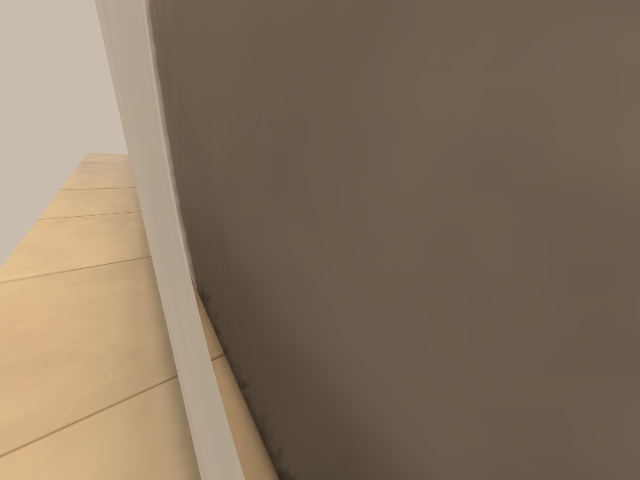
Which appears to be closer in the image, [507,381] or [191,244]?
[507,381]

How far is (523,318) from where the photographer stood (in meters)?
0.083

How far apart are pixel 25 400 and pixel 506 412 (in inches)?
29.67

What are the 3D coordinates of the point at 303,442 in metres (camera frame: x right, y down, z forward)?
(-0.019, 0.235, 0.266)

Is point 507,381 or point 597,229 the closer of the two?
point 597,229

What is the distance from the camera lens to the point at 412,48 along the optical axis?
97mm

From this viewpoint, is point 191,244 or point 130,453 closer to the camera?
point 130,453

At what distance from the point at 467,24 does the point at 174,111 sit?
640 mm

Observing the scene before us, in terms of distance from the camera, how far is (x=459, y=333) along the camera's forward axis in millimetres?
102

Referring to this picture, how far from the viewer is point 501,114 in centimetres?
7.8

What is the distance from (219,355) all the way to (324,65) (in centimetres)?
62.5

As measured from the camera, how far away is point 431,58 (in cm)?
9.2

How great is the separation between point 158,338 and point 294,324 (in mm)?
550

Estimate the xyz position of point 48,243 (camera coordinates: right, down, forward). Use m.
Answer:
(-1.096, 0.014, 0.923)

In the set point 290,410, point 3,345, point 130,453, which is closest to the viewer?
point 290,410

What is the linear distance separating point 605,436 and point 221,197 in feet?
1.293

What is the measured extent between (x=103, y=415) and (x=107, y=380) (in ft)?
0.254

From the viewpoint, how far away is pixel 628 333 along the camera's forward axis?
2.54 inches

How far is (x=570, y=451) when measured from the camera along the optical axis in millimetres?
79

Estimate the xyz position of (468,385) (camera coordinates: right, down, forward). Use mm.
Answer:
(67, 65, 103)

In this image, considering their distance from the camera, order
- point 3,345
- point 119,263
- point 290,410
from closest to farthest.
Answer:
point 290,410 < point 3,345 < point 119,263

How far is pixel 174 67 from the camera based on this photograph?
455 millimetres

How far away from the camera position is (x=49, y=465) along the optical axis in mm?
358
